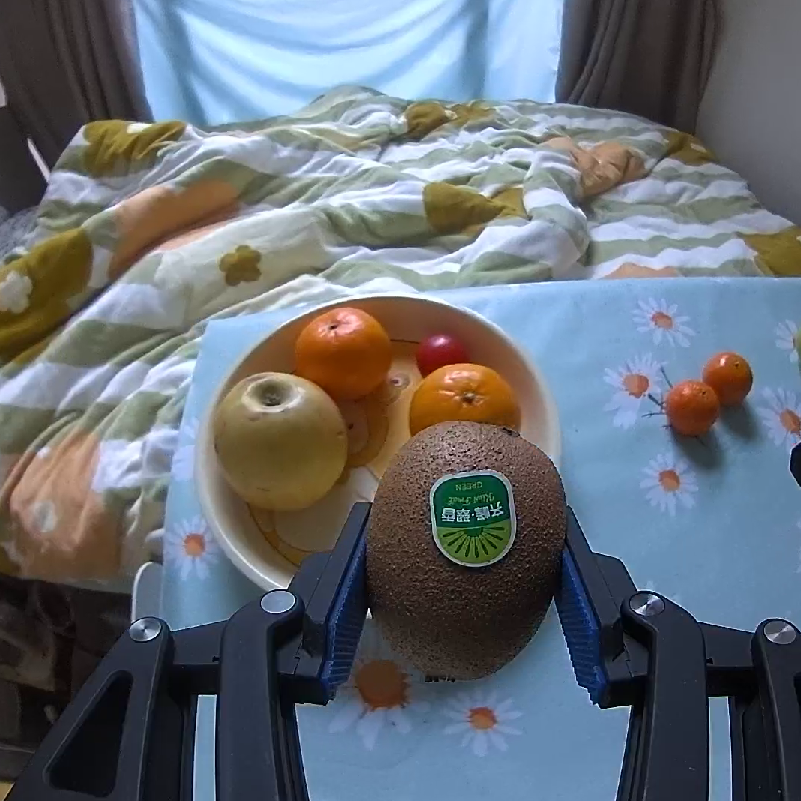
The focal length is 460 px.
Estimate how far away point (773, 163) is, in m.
0.894
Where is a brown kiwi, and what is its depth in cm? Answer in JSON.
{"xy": [457, 621], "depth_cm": 8.7}
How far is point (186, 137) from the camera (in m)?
0.684
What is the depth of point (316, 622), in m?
0.074
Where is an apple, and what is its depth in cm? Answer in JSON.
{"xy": [277, 428], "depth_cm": 20.0}
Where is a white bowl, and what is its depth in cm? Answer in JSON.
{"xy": [265, 543], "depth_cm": 22.0}
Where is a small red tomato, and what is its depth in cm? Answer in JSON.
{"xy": [439, 350], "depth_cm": 27.5}
